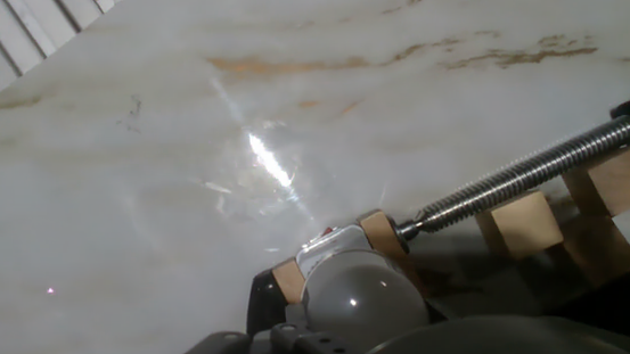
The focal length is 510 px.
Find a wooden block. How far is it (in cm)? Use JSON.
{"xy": [520, 228], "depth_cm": 27.7}
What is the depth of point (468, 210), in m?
0.290
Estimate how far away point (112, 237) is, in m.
0.318
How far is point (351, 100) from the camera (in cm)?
31.2
